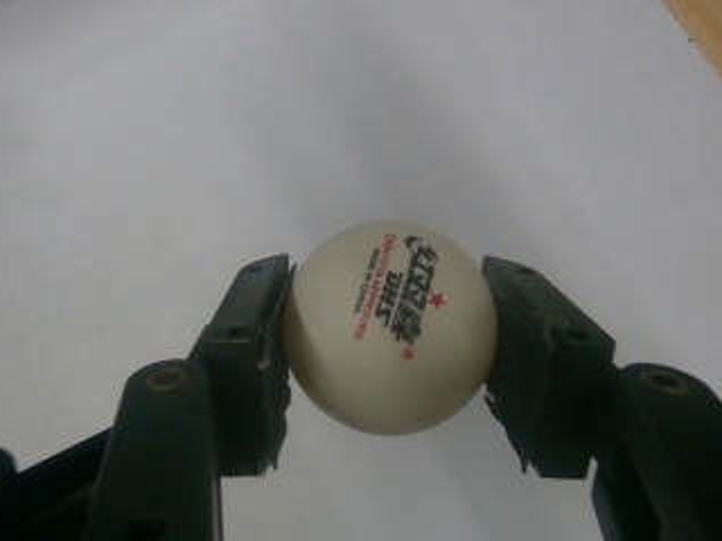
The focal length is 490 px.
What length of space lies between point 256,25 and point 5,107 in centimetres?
13.5

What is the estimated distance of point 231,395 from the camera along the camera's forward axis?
0.073 metres

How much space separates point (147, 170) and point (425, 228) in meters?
0.204

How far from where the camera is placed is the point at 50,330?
225mm

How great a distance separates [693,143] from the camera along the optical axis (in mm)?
285

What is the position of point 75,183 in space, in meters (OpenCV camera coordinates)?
(-0.143, -0.043, 0.237)

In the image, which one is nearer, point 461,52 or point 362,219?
point 362,219

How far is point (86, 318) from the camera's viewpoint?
0.748 ft

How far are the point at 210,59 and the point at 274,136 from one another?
55 mm

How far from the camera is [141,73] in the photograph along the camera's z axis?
250 mm

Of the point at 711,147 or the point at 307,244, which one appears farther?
the point at 711,147

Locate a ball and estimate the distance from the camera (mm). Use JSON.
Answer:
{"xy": [389, 327], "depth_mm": 75}

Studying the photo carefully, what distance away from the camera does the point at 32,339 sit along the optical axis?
0.732 ft

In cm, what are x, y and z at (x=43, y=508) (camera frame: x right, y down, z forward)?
(-4.0, 3.0, 5.9)

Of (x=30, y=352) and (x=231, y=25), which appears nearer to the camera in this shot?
(x=30, y=352)

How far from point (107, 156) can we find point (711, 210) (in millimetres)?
325

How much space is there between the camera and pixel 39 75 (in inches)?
9.57

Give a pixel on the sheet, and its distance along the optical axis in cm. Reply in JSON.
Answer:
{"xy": [86, 170], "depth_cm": 23.9}

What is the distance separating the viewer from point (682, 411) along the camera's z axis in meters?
0.064
